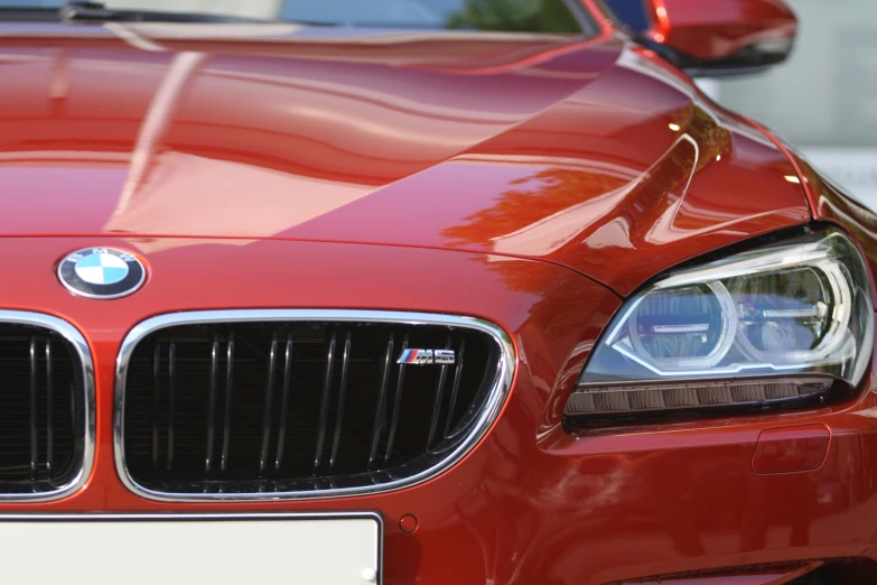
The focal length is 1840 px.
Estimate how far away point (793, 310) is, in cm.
183.8
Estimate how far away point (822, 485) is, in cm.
176.5
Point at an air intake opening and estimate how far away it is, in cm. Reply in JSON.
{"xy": [305, 404], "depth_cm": 175.7}
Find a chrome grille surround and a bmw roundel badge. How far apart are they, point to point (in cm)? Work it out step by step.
Chrome grille surround: pixel (322, 316), depth ~ 169.6 cm
Bmw roundel badge: pixel (101, 272), depth ~ 169.6 cm
Gap in the image plane ~ 20.7 cm
Depth gap = 169.6 - 169.6 = 0.0 cm
Total distance = sqrt(gap in the image plane**2 + depth gap**2) = sqrt(20.7**2 + 0.0**2) = 20.7 cm
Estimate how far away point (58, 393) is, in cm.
171.9
